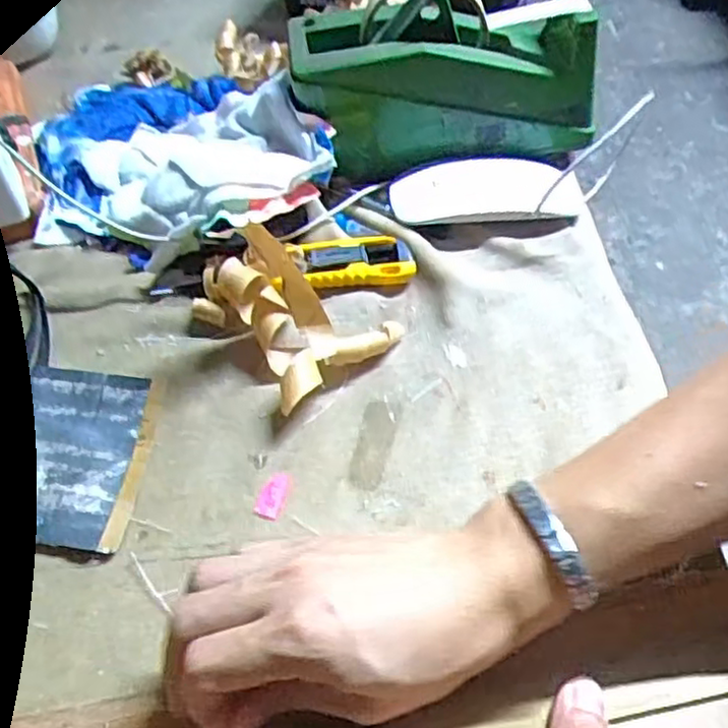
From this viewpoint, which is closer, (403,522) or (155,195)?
(403,522)

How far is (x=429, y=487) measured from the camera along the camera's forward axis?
388mm

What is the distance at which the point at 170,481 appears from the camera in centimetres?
39.8

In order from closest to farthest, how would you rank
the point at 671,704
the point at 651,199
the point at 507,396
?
the point at 671,704
the point at 507,396
the point at 651,199

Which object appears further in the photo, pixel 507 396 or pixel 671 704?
pixel 507 396

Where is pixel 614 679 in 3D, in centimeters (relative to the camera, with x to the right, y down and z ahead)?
(10.5, 13.2, 31.4)

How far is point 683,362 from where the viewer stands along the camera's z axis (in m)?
1.391

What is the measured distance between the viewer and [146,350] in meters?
0.446

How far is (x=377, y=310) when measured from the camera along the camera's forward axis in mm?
458

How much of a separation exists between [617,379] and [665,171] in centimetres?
143.8

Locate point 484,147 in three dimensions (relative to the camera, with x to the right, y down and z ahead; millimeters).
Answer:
(84, -151, 522)

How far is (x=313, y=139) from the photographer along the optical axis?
479mm

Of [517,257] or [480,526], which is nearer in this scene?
[480,526]

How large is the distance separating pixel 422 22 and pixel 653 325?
3.617 ft

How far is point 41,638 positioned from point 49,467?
3.51 inches

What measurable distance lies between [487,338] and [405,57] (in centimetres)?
18.5

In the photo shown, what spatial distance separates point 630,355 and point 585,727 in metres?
0.211

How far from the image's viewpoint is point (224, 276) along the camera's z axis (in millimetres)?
447

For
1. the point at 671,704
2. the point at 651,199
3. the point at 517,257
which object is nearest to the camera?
the point at 671,704

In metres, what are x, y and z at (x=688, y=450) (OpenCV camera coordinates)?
(0.123, 0.033, 0.284)

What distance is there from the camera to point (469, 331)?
1.439 ft

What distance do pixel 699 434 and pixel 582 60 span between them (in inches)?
11.58

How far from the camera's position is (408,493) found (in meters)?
0.388
